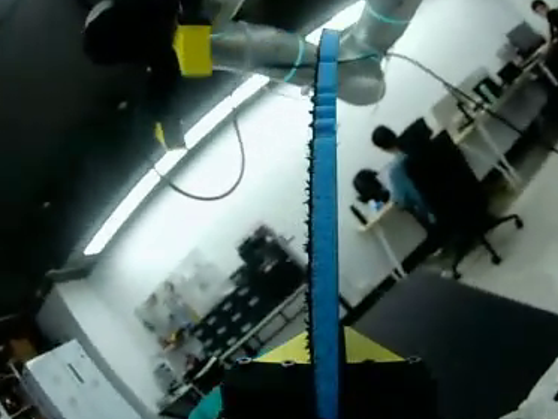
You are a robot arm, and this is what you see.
The camera sees the spot at pixel (252, 205) at a depth of 11 ft.
In camera coordinates, the spot at pixel (510, 18) has a depth of 9 ft.
The distance from the camera to the spot at pixel (223, 112) is 10 ft.
